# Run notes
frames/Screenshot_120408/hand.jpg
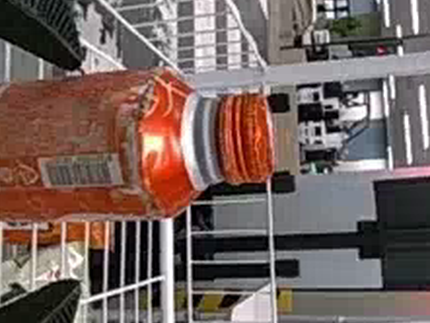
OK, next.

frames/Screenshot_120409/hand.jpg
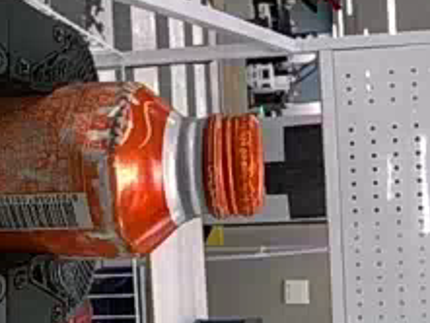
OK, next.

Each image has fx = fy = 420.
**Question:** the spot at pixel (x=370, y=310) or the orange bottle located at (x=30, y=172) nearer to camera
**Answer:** The orange bottle located at (x=30, y=172) is nearer the lens.

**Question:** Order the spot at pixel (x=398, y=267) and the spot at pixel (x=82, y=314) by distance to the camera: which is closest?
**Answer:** the spot at pixel (x=82, y=314)

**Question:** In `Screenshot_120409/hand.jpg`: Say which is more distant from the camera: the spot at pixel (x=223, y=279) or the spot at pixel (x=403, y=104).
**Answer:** That would be the spot at pixel (x=223, y=279).

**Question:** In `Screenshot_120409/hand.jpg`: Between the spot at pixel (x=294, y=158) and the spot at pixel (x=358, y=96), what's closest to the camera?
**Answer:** That's the spot at pixel (x=358, y=96).

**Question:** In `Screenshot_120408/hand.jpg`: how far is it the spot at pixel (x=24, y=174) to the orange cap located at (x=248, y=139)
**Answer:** Roughly 8.7 centimetres.

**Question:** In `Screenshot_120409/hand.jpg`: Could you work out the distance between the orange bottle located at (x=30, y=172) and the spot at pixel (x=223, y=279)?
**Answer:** I'd say 213.0 centimetres.

